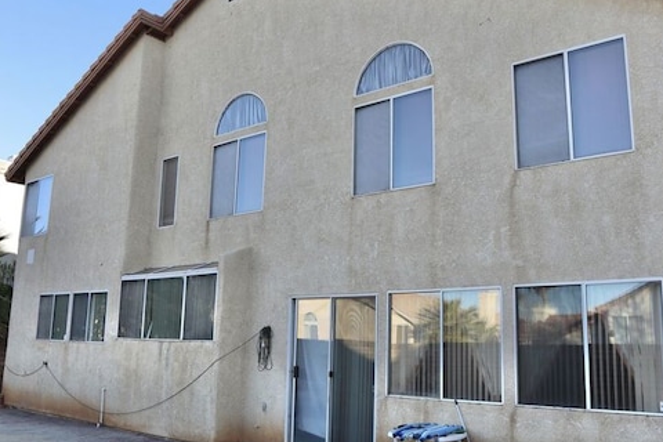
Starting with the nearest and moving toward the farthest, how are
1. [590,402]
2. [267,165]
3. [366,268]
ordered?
[590,402], [366,268], [267,165]

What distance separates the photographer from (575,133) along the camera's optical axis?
7.77m

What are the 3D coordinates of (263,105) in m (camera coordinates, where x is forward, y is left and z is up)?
(11.79, 1.26, 2.13)

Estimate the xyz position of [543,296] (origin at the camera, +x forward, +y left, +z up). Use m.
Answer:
(7.69, -2.55, -0.91)

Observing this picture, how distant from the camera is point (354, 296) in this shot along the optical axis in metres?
9.62

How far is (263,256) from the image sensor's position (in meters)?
11.0

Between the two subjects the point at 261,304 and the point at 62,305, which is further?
the point at 62,305

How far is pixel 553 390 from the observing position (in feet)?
24.4

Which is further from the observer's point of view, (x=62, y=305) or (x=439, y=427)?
(x=62, y=305)

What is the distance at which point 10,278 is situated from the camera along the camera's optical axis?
59.9 feet

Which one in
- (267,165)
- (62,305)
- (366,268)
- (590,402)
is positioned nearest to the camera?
(590,402)

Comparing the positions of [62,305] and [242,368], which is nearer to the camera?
[242,368]

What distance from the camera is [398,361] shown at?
8989 mm

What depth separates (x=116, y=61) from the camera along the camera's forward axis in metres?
14.8

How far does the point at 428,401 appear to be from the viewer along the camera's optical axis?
27.9ft

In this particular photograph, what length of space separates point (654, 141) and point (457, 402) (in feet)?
12.8

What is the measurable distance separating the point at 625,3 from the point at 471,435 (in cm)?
553

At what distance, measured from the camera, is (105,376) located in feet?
42.9

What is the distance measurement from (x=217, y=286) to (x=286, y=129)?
2973 mm

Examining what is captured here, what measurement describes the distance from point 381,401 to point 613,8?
19.3 feet

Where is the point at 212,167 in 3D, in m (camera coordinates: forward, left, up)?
(12.58, 2.35, 1.05)

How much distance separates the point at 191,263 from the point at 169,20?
18.1ft

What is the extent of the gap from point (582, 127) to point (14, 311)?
14518 mm
